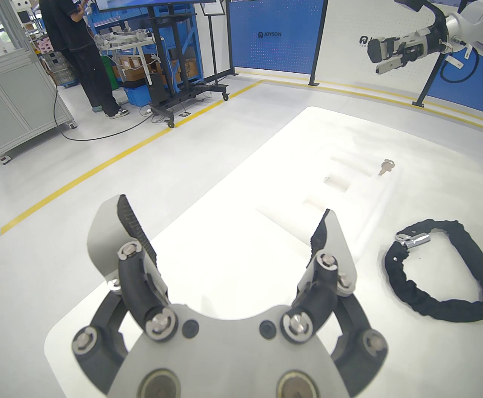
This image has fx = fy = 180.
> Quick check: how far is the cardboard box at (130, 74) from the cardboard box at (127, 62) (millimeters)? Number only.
231
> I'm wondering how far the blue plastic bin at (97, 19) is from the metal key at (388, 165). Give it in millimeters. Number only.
4084
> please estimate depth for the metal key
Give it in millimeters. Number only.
376
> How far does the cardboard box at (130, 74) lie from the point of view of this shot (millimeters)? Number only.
2302
